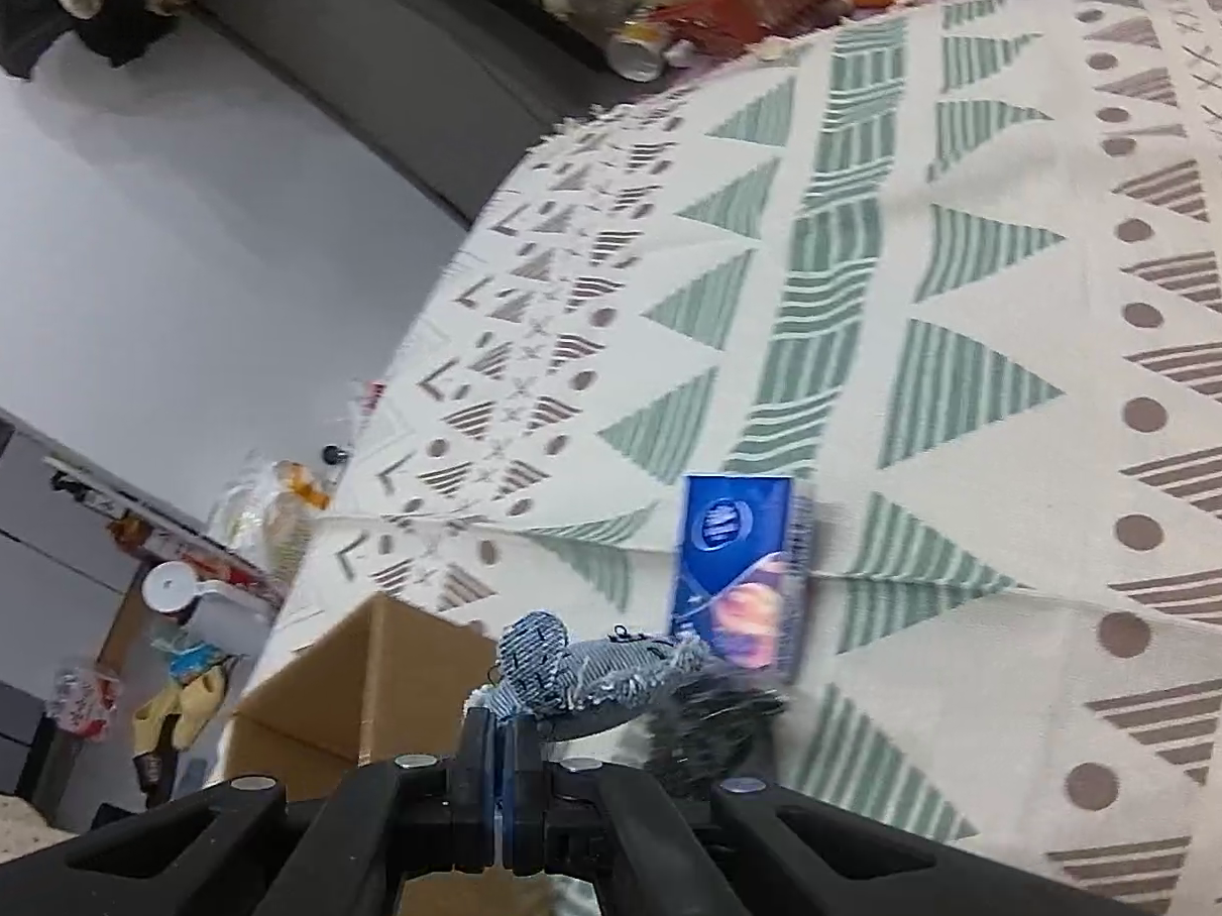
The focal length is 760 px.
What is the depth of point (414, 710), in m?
0.293
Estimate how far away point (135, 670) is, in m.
2.249
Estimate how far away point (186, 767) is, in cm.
166.2
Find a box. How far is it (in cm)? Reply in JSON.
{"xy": [383, 684], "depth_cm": 29.2}
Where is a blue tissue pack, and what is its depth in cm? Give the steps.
Location: (743, 530)
Edge pixels: (733, 663), (751, 476)
Size in pixels = √((751 - 733)² + (663 - 476)²) = 188 px
Actual size ≈ 6.8 cm
Distance = focal length · actual size / size in pixels = 760 · 6.8 / 188 = 27.5 cm
